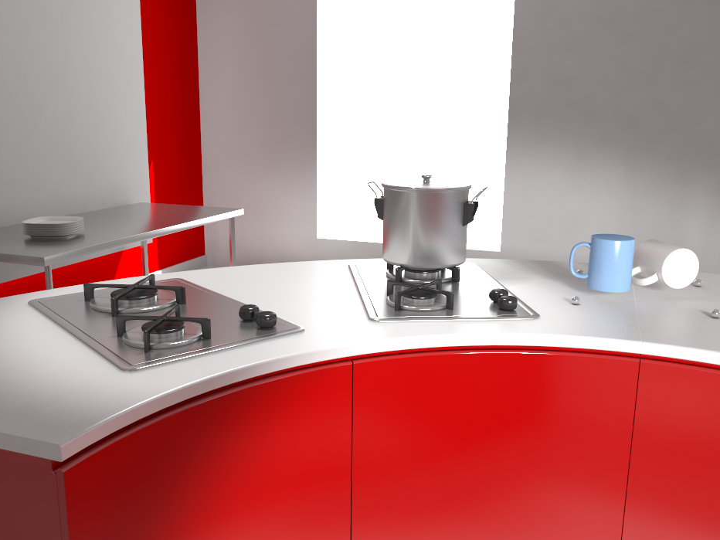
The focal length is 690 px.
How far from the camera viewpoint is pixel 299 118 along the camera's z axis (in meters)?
5.13

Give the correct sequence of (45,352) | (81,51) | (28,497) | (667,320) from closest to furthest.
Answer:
(28,497), (45,352), (667,320), (81,51)

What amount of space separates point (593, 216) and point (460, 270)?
11.4ft

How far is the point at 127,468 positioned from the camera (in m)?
0.81

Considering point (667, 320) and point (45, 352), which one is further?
point (667, 320)

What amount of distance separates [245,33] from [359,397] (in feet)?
15.1

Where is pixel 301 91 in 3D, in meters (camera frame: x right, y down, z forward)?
(-0.43, -1.33, 5.08)

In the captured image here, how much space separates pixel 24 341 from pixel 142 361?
0.23 metres

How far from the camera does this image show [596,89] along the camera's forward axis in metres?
4.41

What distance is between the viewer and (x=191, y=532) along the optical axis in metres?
0.92

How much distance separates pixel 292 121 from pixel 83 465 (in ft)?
15.1

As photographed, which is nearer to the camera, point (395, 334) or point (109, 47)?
point (395, 334)

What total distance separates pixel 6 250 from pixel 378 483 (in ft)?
7.17

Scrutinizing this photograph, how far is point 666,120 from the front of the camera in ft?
14.2

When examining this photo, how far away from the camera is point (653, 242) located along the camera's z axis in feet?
4.51

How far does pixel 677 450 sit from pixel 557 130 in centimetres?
376

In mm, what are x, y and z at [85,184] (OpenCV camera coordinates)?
(-1540, -481, 3843)

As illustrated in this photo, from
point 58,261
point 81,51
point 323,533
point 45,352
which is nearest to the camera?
point 45,352

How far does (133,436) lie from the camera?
2.68ft

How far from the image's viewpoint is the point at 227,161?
17.7 feet

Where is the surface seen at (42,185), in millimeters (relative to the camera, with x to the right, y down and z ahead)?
(-1644, -437, 3553)

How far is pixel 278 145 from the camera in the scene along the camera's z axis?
523cm

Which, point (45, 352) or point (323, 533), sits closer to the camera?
point (45, 352)
